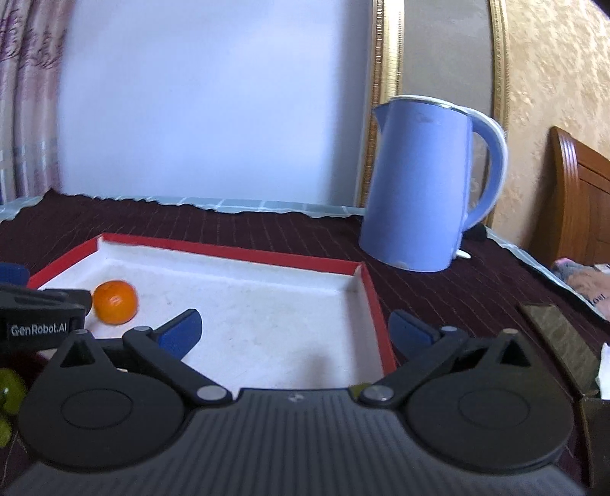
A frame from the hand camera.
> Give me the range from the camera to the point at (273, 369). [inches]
About 7.5in.
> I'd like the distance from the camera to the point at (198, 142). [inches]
Looks like 32.0in.
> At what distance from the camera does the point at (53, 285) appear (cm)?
About 21.4cm from the camera.
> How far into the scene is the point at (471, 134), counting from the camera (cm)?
I'd say 31.6cm.
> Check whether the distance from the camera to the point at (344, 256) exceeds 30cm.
Yes
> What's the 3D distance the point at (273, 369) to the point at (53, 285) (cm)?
Roughly 24.3cm.
